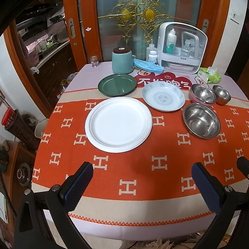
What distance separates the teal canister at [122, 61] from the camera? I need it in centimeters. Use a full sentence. The teal canister at [122, 61] appears at a camera distance of 50.6 centimeters.
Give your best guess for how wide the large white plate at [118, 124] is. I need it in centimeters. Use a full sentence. The estimated width of the large white plate at [118, 124] is 23.0 centimeters.
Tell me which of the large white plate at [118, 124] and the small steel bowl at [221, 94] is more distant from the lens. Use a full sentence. From the camera's viewpoint, the farther of the large white plate at [118, 124] and the small steel bowl at [221, 94] is the small steel bowl.
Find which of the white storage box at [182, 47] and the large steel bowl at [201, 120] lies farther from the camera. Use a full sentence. Of the white storage box at [182, 47] and the large steel bowl at [201, 120], the one farther from the camera is the white storage box.
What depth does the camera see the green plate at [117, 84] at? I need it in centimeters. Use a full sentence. From the look of it, the green plate at [117, 84] is 51.5 centimeters from the camera.
